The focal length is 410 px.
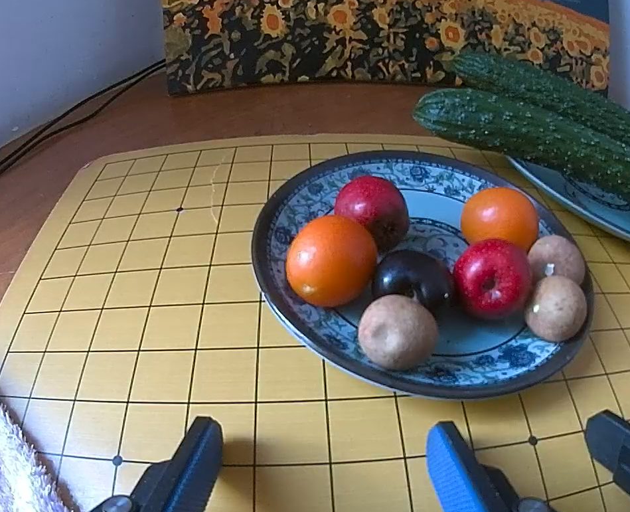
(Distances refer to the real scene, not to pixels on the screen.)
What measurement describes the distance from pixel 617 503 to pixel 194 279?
19.1 centimetres

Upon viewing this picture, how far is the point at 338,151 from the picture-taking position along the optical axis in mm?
252

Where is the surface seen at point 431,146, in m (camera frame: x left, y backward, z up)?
(-0.078, -0.262, 0.076)

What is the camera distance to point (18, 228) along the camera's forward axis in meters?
0.217

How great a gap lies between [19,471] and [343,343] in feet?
0.403

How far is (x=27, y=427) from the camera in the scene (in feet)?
0.380

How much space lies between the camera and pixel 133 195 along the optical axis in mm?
223

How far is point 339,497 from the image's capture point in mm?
104

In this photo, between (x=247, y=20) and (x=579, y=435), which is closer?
(x=579, y=435)

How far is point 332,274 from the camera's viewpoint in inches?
5.36

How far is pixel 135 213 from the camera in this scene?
0.210 metres

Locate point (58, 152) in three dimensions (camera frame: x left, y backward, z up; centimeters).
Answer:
(22.3, -29.8, 10.0)

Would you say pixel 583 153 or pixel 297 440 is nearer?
pixel 297 440

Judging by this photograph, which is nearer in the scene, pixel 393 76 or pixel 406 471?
pixel 406 471

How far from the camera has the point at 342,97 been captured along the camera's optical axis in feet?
1.099

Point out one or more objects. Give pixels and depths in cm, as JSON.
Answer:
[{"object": "blue-patterned plate", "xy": [472, 380], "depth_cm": 12.1}, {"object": "yellow gridded board", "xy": [141, 347], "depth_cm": 14.4}]

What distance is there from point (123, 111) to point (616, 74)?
599 millimetres

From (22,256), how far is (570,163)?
315 mm
